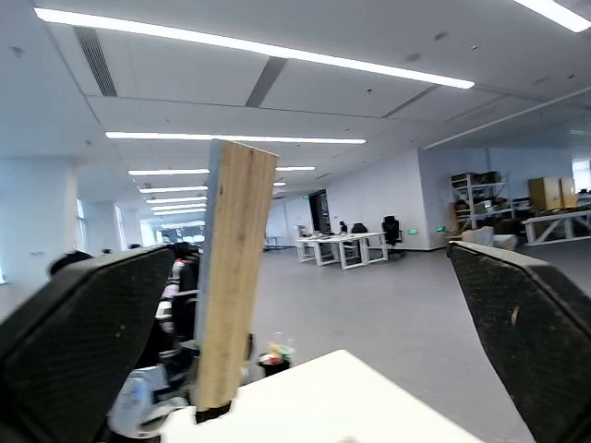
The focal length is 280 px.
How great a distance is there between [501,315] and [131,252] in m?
0.100

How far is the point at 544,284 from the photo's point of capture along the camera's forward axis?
6.0cm

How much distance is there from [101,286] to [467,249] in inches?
3.88

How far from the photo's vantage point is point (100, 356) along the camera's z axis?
6.1 centimetres

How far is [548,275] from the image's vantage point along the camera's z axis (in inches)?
2.44

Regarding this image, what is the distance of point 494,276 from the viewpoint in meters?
0.073

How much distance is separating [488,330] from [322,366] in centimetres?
88.9

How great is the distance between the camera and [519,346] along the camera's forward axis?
6.5 cm

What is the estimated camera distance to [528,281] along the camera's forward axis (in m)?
0.063

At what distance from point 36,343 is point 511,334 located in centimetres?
9.7

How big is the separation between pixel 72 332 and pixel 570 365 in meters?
0.096

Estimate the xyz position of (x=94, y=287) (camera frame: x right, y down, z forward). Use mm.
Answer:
(-46, 11, 60)

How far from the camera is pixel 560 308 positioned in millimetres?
55

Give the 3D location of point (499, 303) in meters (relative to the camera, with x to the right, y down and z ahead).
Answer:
(0.049, 0.017, 0.072)

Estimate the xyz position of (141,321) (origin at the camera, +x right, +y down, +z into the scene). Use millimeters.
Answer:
(-46, 24, 78)

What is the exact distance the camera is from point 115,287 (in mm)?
67

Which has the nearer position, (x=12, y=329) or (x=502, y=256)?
(x=12, y=329)

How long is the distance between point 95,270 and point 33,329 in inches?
0.69

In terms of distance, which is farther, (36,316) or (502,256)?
(502,256)

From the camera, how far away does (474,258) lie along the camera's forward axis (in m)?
0.082
